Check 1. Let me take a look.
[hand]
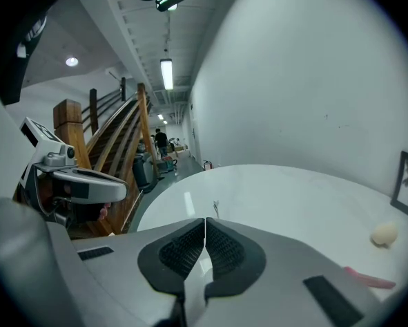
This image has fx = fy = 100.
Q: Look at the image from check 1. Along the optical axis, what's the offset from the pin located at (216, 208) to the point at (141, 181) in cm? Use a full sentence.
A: Relative to the camera, the point at (141, 181) is deeper than the pin located at (216, 208) by 156cm.
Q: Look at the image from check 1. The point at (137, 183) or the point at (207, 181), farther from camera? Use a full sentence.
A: Out of the point at (137, 183) and the point at (207, 181), the one further from the camera is the point at (137, 183).
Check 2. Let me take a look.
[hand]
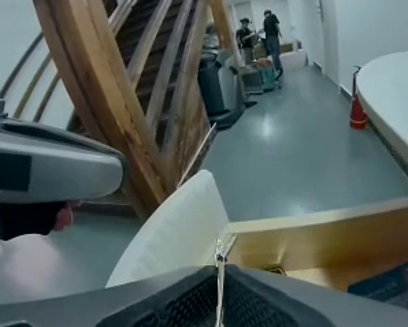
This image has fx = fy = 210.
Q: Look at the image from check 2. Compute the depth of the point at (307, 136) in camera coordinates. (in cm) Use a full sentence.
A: The distance between the lens and the point at (307, 136) is 157cm.
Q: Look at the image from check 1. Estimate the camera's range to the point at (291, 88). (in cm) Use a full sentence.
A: From where the picture was taken, the point at (291, 88) is about 35cm away.
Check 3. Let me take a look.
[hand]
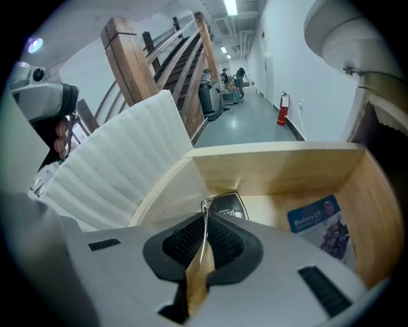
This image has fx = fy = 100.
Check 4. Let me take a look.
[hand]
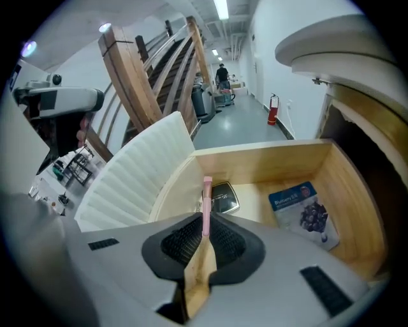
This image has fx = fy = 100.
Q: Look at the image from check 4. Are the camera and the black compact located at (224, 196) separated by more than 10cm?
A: yes
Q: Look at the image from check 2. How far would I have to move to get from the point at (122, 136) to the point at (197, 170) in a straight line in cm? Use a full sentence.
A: The distance of the point at (122, 136) from the point at (197, 170) is about 94cm.
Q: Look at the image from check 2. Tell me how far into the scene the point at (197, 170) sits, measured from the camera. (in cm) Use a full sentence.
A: In camera coordinates, the point at (197, 170) has a depth of 157cm.
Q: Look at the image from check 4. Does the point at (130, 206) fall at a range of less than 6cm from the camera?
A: no
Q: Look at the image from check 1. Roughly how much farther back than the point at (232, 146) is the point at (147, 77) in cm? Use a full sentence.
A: The distance from the camera to the point at (147, 77) minus the distance to the point at (232, 146) comes out to 96cm.
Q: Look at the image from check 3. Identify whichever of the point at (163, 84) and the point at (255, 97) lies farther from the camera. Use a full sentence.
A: For the point at (163, 84) versus the point at (255, 97), the deeper object is the point at (255, 97).
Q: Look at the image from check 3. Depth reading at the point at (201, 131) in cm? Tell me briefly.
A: The scene depth at the point at (201, 131) is 152cm.
